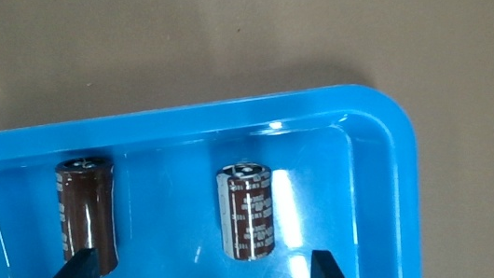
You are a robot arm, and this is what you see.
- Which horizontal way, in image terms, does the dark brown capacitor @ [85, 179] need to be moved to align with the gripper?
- Right
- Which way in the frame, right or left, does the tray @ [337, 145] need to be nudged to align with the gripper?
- Left
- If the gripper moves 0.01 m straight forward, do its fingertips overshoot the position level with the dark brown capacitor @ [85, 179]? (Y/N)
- N
